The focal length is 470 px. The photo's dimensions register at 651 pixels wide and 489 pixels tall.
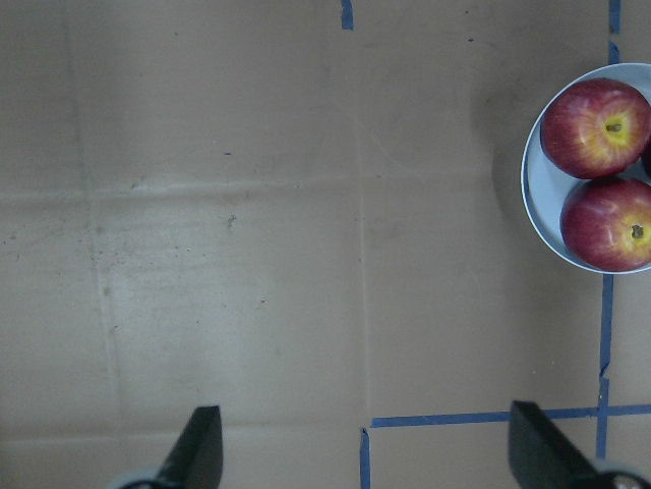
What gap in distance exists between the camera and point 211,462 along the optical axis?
13.3cm

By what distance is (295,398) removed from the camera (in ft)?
1.512

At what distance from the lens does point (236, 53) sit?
1.371ft

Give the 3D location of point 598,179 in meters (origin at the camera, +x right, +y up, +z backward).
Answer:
(0.226, 0.052, -0.396)

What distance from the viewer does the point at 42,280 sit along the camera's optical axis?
0.446 meters

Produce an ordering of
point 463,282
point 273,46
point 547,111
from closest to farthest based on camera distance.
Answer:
point 547,111
point 273,46
point 463,282

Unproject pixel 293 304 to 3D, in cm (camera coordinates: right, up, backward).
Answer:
(-3.6, -6.0, -44.8)

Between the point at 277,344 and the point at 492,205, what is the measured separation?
24.2 cm

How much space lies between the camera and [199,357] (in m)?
0.456

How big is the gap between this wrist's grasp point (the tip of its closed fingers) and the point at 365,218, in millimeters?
290

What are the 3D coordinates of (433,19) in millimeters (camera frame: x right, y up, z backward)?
(90, 195, -413)

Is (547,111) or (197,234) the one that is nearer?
(547,111)

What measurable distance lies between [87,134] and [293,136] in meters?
0.187

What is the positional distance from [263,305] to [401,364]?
14.4cm

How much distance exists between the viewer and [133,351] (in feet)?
1.493

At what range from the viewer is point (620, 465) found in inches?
18.46

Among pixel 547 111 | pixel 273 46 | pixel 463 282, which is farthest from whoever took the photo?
pixel 463 282

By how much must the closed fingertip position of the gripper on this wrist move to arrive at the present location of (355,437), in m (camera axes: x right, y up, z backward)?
(0.013, -0.134, -0.306)

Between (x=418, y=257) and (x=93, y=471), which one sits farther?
(x=93, y=471)

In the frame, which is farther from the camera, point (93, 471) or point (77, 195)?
point (93, 471)

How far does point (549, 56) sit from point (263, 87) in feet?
0.840

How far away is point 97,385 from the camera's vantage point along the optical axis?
46.0cm

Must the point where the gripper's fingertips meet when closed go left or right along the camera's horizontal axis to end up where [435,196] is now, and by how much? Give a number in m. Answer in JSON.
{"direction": "right", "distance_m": 0.085}

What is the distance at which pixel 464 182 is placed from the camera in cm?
43.2

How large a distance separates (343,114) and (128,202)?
0.214 metres

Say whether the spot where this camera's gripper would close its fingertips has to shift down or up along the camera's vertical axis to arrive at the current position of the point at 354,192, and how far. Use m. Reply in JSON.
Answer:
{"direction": "up", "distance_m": 0.105}

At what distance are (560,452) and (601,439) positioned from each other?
435mm
